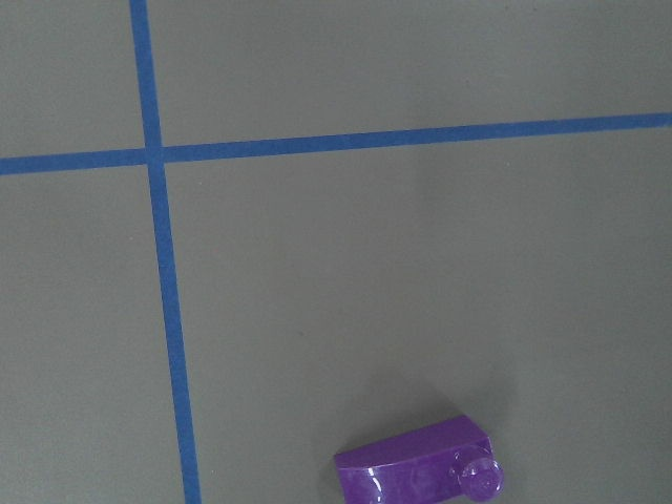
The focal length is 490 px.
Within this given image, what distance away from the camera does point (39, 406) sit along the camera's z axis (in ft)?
0.962

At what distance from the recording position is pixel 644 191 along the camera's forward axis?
13.39 inches

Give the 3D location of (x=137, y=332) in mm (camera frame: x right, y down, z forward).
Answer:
(-122, 47, 299)

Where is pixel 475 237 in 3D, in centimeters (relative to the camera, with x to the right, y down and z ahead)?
(9.2, -1.1, 32.5)

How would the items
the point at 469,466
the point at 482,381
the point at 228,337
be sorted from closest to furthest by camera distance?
the point at 469,466, the point at 228,337, the point at 482,381

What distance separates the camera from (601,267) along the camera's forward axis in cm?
33.8

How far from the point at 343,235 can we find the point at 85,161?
0.162m

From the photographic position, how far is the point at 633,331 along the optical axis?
343mm

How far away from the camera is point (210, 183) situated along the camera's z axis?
0.301 meters

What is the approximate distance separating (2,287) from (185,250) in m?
0.108

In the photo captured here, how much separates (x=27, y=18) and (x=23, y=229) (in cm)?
12.4

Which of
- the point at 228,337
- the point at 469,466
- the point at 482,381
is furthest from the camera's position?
the point at 482,381

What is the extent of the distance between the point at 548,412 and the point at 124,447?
0.918 ft

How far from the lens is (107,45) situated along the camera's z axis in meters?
0.290

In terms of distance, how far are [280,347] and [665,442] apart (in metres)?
0.286

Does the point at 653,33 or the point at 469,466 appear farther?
the point at 653,33

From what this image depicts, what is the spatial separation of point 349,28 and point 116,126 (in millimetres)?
156

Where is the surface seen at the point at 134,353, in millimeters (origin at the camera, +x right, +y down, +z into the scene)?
(-124, 60, 299)

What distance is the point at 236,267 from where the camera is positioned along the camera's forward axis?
0.306 metres

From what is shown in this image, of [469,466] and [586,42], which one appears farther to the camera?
[586,42]

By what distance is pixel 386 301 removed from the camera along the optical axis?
31.9 cm

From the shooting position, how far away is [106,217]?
294 millimetres

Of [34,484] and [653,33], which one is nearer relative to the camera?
[34,484]
